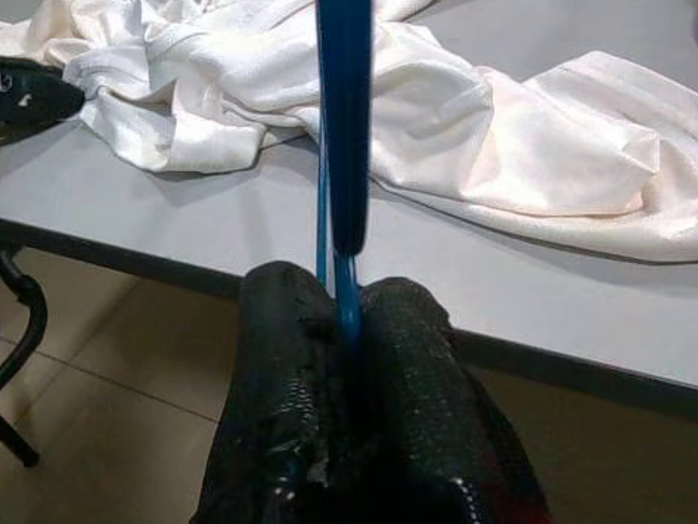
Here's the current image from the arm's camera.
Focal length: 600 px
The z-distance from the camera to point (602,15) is 34.0 cm.
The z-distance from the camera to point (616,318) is 19.0 cm.
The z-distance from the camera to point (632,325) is 18.8 cm.
